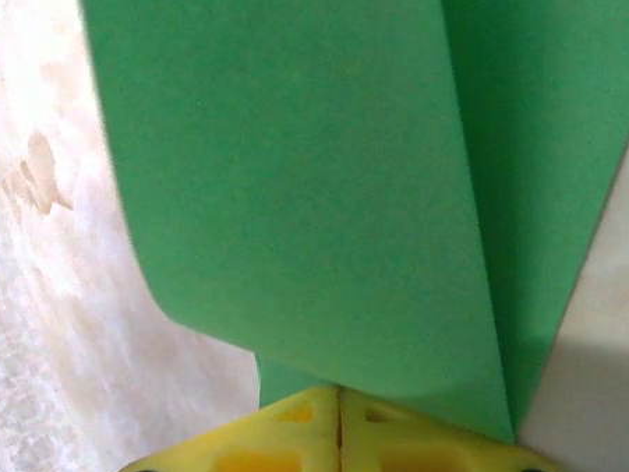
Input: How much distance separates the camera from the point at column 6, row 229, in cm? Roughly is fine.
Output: Close to 25 cm.
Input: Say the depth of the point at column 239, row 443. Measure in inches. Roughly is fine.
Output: Estimated at 3 in.
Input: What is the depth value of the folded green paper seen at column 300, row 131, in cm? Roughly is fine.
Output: That's 5 cm.
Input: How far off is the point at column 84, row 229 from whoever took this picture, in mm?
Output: About 169 mm from the camera.
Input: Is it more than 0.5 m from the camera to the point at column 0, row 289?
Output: No.
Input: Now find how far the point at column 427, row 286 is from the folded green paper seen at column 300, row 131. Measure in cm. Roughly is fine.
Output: Just about 2 cm.
